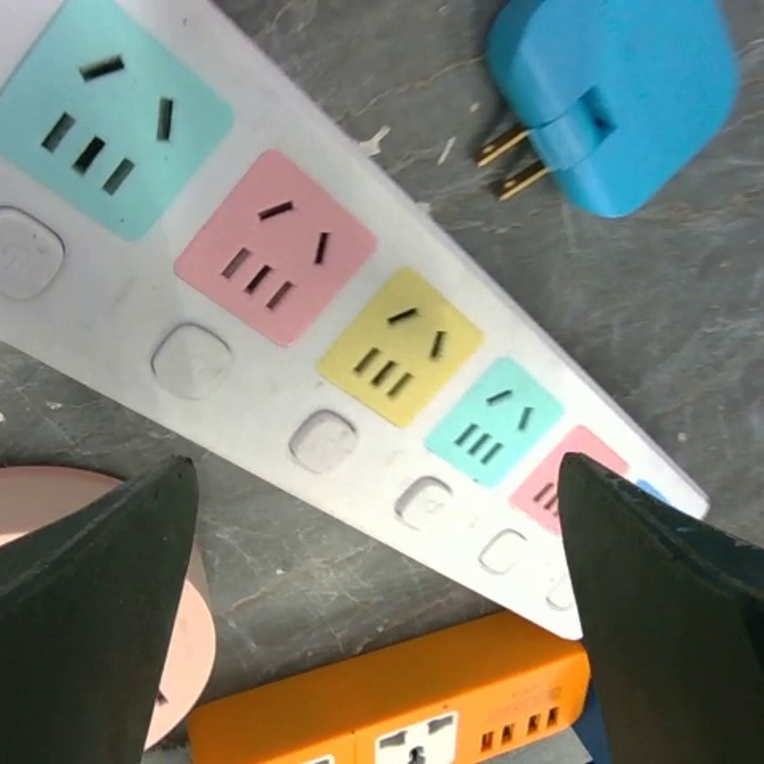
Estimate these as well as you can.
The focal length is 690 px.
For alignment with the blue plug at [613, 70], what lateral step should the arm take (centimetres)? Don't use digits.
right by six centimetres

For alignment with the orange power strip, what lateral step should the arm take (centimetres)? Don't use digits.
right by three centimetres

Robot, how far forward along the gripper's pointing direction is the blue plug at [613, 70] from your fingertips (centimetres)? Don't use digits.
nine centimetres

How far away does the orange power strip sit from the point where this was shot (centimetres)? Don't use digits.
twenty-six centimetres

